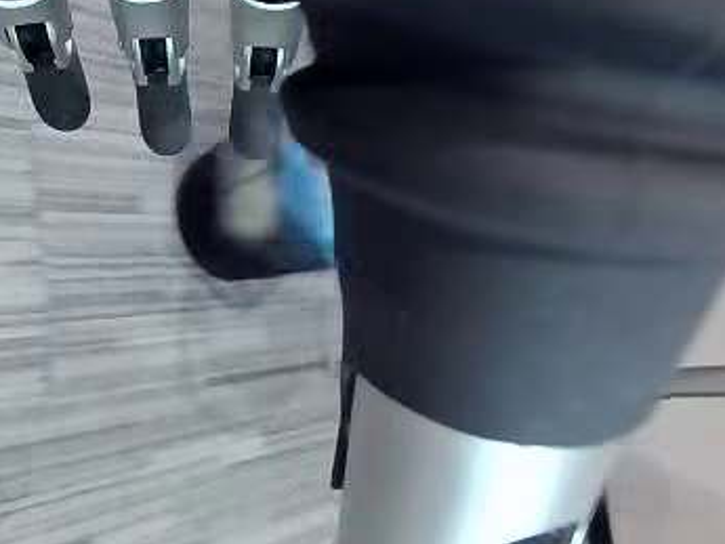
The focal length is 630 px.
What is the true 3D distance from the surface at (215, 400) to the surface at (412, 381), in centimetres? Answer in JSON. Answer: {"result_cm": 70.6}
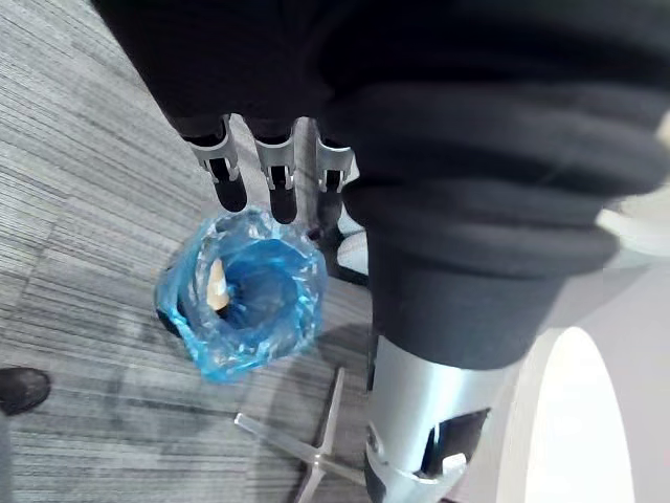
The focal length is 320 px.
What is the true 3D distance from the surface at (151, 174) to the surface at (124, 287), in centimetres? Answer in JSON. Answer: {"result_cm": 21.9}
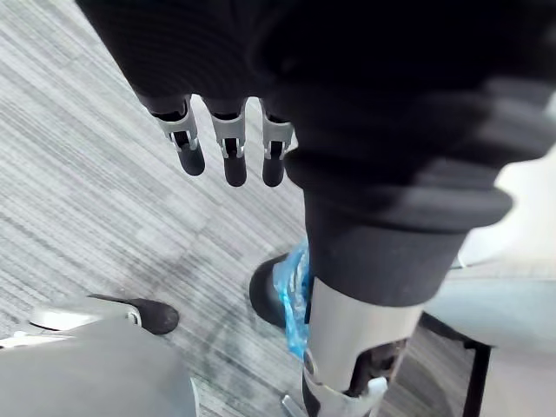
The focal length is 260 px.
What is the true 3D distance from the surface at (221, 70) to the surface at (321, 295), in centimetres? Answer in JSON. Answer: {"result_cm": 6.7}
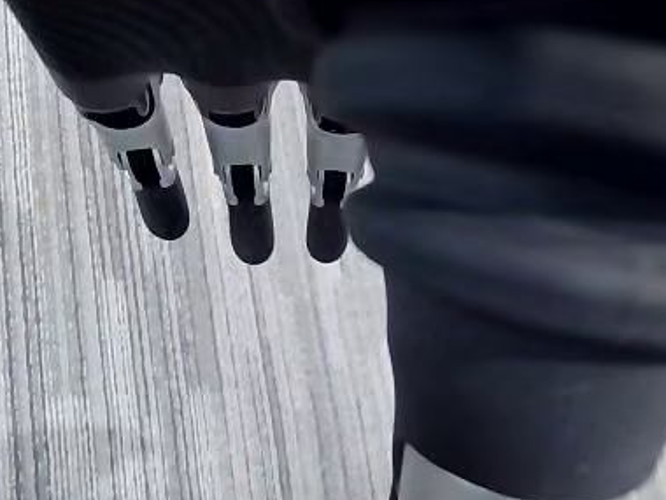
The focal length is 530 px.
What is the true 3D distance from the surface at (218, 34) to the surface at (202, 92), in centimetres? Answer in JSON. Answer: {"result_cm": 1.9}
